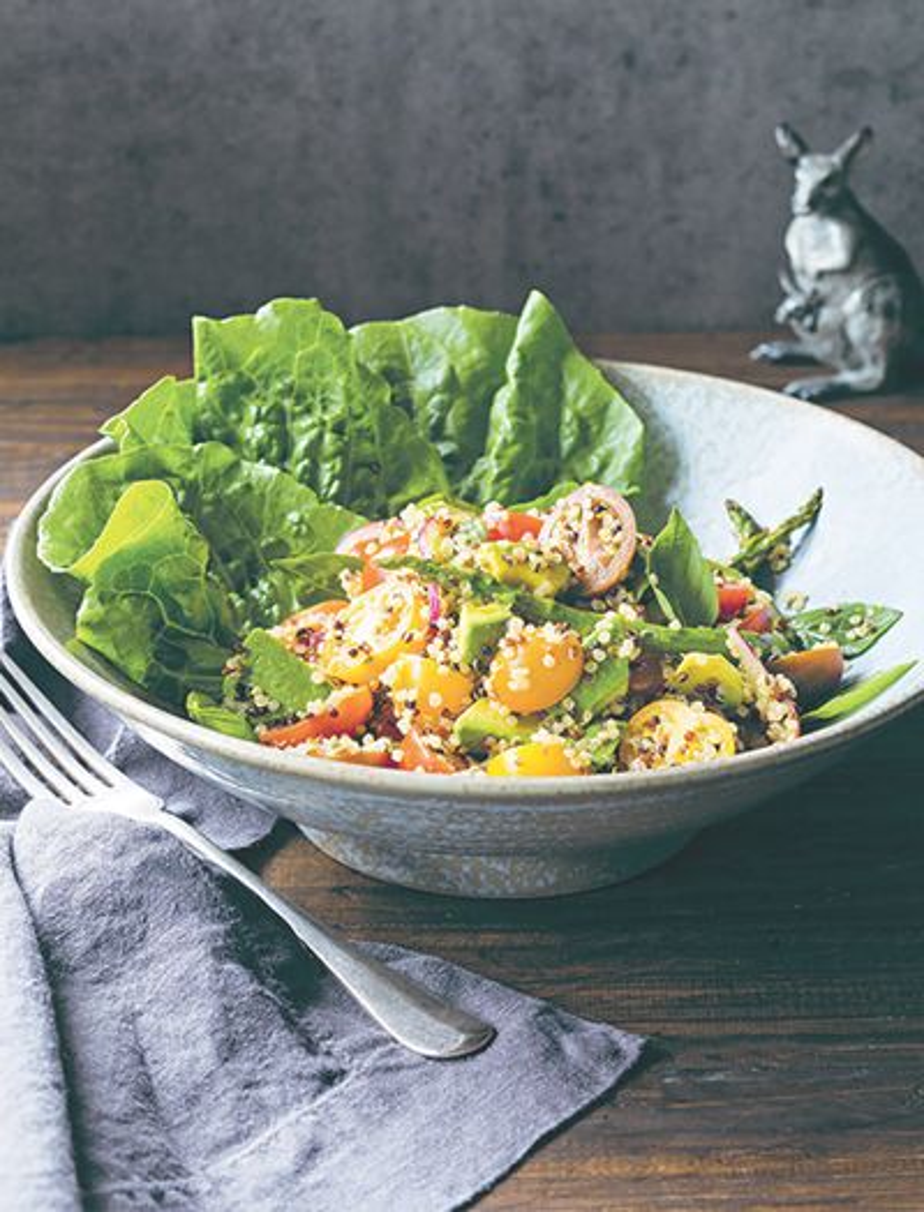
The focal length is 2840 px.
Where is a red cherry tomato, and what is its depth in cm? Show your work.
Pixel: (594, 536)
Endpoints: (580, 488), (610, 587)
Apparent span = sqrt((610 - 580)^2 + (587 - 488)^2) = 103 px
Real span: about 2.8 cm
Depth = focal length * real span / apparent span = 2840 * 2.8 / 103 = 77.2 cm
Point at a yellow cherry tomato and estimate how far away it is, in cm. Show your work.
Pixel: (675, 737)
Endpoints: (622, 739), (733, 732)
Apparent span = sqrt((733 - 622)^2 + (739 - 732)^2) = 111 px
Real span: about 2.8 cm
Depth = focal length * real span / apparent span = 2840 * 2.8 / 111 = 71.6 cm
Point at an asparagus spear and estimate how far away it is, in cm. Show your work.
Pixel: (768, 536)
Endpoints: (728, 562), (821, 504)
Apparent span = sqrt((821 - 728)^2 + (562 - 504)^2) = 110 px
Real span: about 3.2 cm
Depth = focal length * real span / apparent span = 2840 * 3.2 / 110 = 82.6 cm
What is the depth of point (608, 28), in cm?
115.9
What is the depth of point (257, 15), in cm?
115.9
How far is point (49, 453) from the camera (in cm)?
104.1
